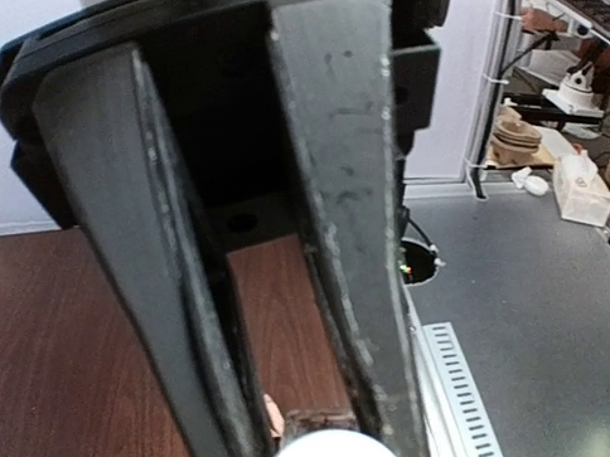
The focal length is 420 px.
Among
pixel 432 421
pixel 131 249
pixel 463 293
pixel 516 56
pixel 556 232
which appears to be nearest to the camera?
pixel 131 249

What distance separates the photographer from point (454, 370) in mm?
462

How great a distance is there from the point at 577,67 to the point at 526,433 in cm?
113.2

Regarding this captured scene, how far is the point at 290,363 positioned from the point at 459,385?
0.657 ft

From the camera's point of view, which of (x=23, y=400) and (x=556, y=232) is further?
(x=556, y=232)

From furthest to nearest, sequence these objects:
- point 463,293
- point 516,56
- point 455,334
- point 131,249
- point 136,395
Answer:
point 516,56 → point 463,293 → point 455,334 → point 136,395 → point 131,249

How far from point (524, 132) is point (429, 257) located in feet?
1.384

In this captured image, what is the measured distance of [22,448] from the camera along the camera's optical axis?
1.227 feet

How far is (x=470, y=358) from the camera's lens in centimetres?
47.6

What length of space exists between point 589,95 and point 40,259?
1448mm

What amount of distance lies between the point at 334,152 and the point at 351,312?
0.072ft

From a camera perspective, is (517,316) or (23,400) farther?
(517,316)

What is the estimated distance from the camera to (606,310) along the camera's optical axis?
51.6 cm

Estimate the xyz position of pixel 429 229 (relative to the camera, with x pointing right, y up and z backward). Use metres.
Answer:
(0.201, -0.002, -0.666)

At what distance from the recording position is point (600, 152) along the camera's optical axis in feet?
8.079

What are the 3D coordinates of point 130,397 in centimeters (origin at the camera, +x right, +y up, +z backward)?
(-20.6, -19.5, -44.2)

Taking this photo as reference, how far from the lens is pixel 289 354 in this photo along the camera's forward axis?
49.2 cm

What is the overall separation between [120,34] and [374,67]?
44 mm

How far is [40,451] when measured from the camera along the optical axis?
1.234ft

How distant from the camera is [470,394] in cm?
43.5

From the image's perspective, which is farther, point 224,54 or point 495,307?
point 495,307

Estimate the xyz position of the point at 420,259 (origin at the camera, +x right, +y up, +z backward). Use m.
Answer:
(0.170, -0.046, -0.609)

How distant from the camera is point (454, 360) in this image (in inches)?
18.67
